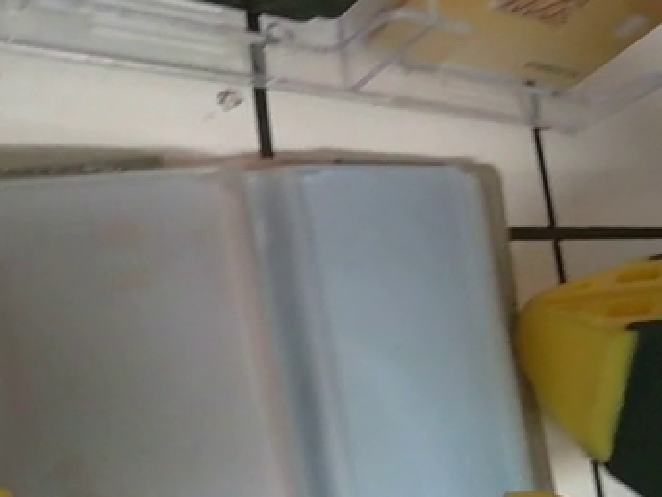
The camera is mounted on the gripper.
1. How much farther from the viewer is the tray located at column 79, row 22 than point column 47, row 365?
[1] 1.9 inches [2] 0.9 inches
2
2. Guess how far the open holder located at column 137, row 399 is from the lens.
[1] 2.5 inches [2] 10.2 inches [3] 5.0 inches
3
3. Depth of point column 201, row 224 from the viewer?
[1] 5.6 inches [2] 2.6 inches [3] 12.0 inches [4] 1.2 inches
1
4. Check: point column 268, row 112 nearer than 10 inches to camera?
[1] No [2] Yes
2
